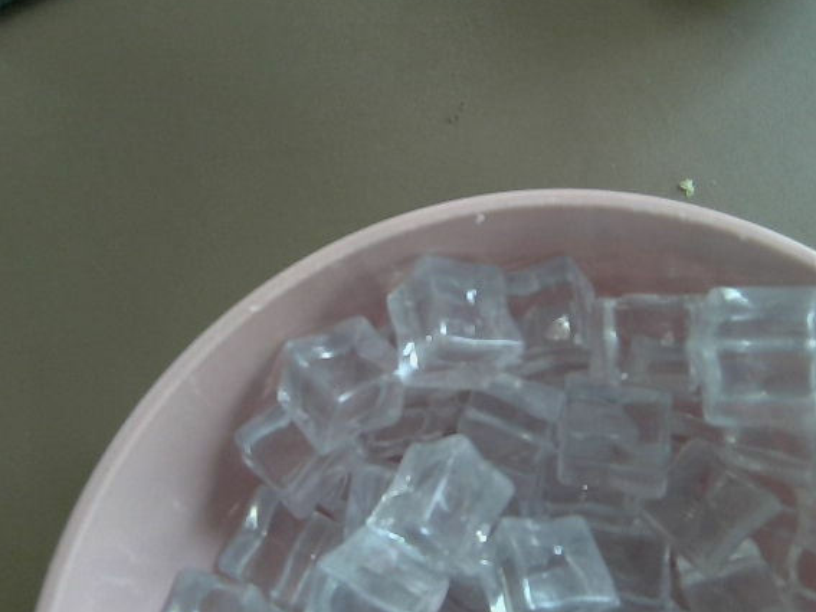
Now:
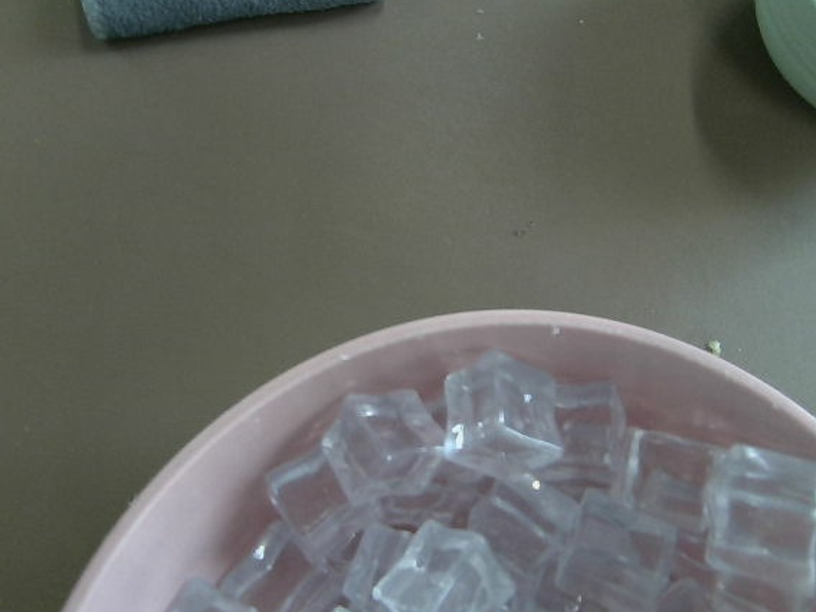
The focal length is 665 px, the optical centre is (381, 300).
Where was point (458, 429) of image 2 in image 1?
[409, 350]
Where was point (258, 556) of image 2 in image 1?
[251, 526]
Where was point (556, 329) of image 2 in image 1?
[480, 215]
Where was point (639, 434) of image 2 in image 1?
[611, 302]
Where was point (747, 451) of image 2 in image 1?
[726, 293]
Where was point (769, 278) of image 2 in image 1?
[731, 97]
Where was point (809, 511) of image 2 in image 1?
[803, 344]
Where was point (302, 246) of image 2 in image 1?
[228, 193]
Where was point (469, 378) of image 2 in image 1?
[410, 291]
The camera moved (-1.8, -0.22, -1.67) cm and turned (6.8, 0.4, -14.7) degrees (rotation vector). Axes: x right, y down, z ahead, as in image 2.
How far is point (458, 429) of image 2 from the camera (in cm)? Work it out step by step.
In image 1: (409, 350)
Lens distortion: small
Without the rotation = (409, 350) rotated by (-6.8, -0.4, 14.7) degrees = (381, 435)
Disparity in x = 381 − 458 = -77 px
Pixels from centre = 381 − 381 = 0 px
Depth = (focal length × move right − pixels from centre × move ahead) / disparity = (665 × (-1.8) − 0 × (-1.67)) / (-77) = (-1197 − 0) / (-77) = -1197 / (-77) = 15.5 cm
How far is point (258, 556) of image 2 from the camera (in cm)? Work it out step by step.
In image 1: (251, 526)
Lens distortion: small
Without the rotation = (251, 526) rotated by (-6.8, -0.4, 14.7) degrees = (174, 574)
Disparity in x = 174 − 258 = -84 px
Pixels from centre = 174 − 381 = -207 px
Depth = (focal length × move right − pixels from centre × move ahead) / disparity = (665 × (-1.8) − (-207) × (-1.67)) / (-84) = (-1197 − 345.69) / (-84) = -1542.69 / (-84) = 18.4 cm
